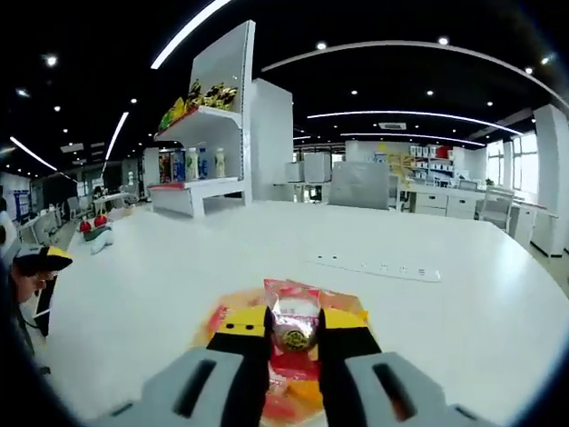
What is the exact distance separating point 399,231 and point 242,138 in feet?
2.955

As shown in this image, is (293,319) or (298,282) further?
(298,282)

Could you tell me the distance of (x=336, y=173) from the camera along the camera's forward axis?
141.6cm

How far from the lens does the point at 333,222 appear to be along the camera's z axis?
692 millimetres

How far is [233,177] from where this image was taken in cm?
100.9

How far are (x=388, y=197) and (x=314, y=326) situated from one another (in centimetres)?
133.6

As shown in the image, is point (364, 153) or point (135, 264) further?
point (364, 153)

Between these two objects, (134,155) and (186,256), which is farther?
(134,155)

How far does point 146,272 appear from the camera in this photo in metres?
0.347

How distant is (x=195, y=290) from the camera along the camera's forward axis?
0.994 feet

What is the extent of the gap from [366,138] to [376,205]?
493.3cm

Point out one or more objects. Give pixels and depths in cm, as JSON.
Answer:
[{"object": "pink wrapped marshmallow", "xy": [293, 314], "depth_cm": 9.6}, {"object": "bowl", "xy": [216, 317], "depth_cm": 20.1}, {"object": "white table", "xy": [431, 314], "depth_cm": 19.1}, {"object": "white power strip", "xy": [377, 266], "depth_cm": 35.9}]

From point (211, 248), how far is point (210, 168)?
0.728m

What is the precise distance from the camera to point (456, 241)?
411 millimetres

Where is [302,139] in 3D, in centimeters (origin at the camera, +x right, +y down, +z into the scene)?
(49.8, -209.5, 512.3)

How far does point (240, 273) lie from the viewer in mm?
371

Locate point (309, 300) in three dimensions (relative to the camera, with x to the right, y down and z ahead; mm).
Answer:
(15, 53, 108)

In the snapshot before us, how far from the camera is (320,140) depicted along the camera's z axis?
510.2cm
